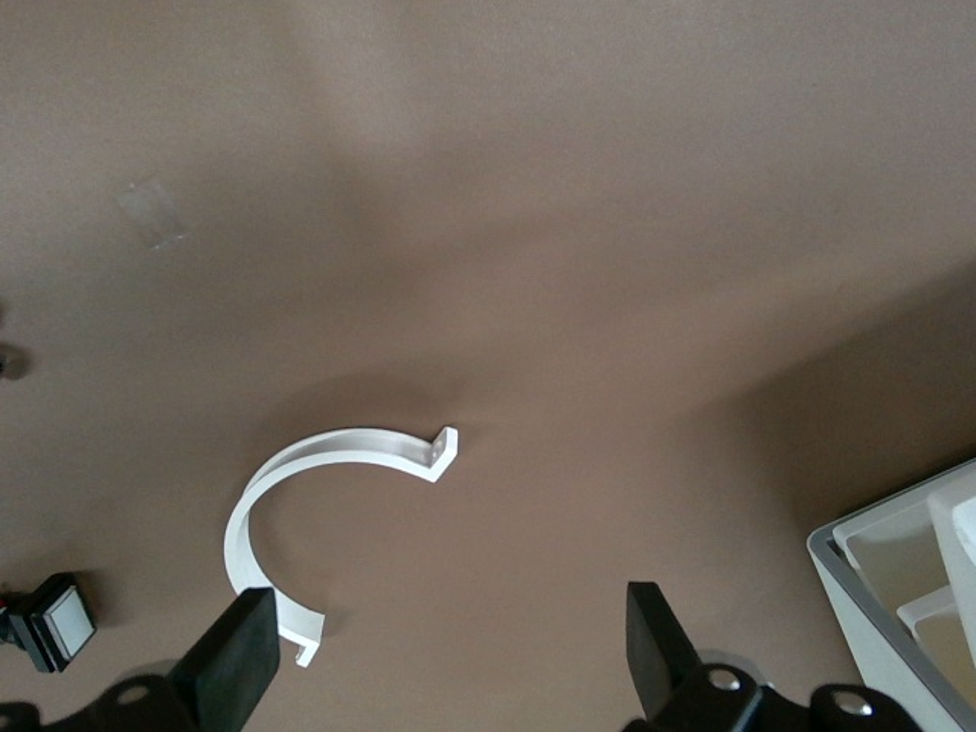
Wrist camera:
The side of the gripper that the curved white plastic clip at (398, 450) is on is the left.
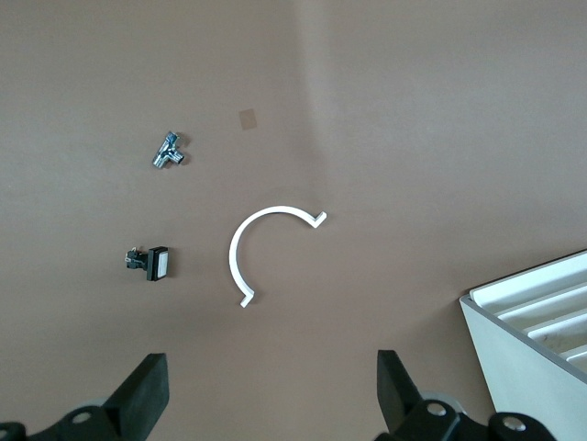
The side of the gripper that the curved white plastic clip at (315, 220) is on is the right.
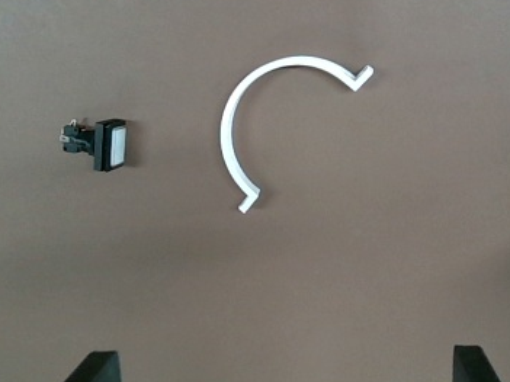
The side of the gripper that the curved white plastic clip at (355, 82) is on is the right.
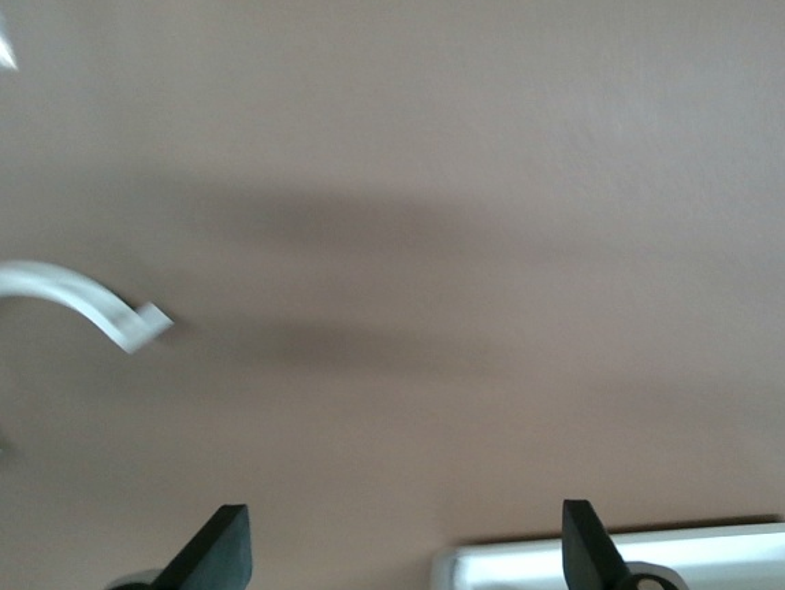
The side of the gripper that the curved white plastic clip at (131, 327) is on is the left.
